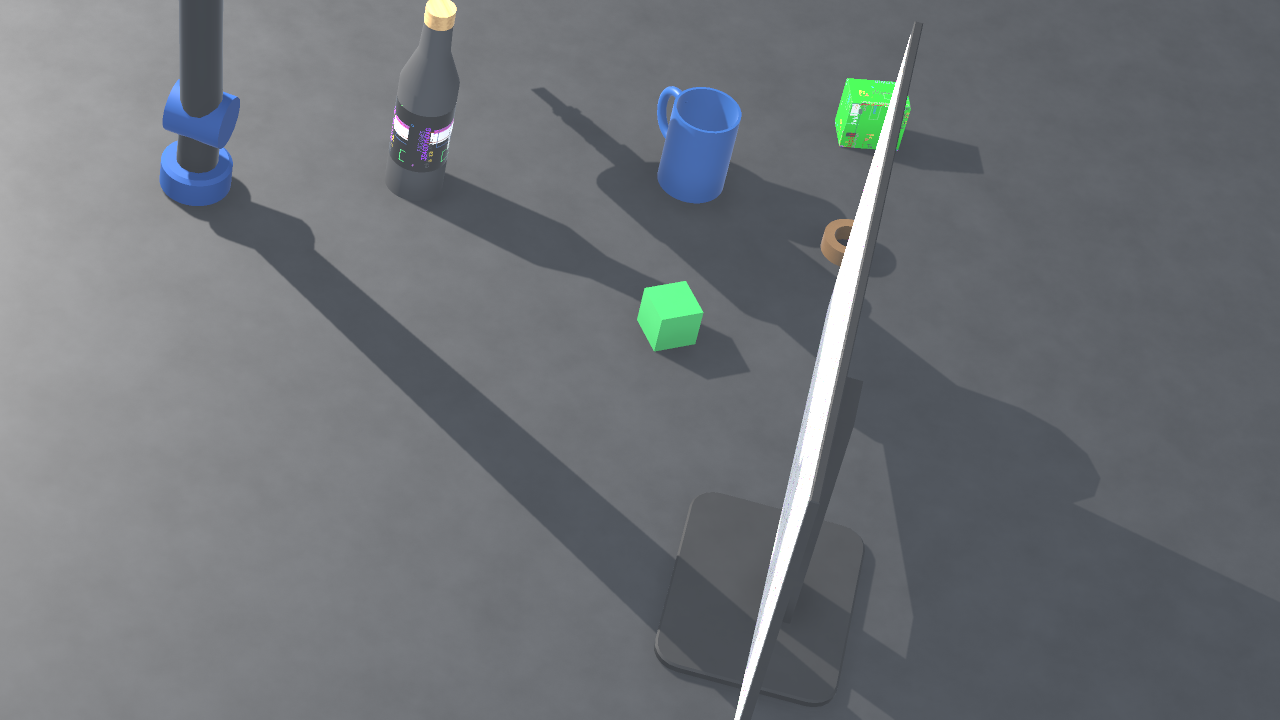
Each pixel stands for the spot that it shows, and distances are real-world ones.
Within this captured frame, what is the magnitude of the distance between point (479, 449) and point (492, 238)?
289 mm

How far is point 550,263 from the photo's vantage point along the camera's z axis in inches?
122.12

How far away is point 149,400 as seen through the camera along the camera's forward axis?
288.3 cm

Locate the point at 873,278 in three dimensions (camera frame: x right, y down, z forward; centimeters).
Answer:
(24.0, -8.4, 316.7)

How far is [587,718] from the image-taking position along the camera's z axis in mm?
2712

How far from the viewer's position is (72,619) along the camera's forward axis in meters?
2.692

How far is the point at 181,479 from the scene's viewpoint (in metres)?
2.823

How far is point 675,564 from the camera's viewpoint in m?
2.841

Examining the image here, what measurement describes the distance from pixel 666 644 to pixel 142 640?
1.528 ft

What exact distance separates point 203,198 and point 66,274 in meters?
0.166

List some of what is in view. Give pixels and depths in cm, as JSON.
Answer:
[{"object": "mug", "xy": [696, 142], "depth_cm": 314.1}, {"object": "cube", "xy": [670, 316], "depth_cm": 301.4}]

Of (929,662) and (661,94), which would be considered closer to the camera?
(929,662)

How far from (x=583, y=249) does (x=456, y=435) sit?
0.299 metres

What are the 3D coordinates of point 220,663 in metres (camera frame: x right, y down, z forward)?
(-0.366, 0.265, 2.686)

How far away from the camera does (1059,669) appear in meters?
2.843

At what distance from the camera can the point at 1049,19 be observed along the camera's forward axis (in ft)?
11.537

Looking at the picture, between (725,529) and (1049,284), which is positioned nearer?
(725,529)
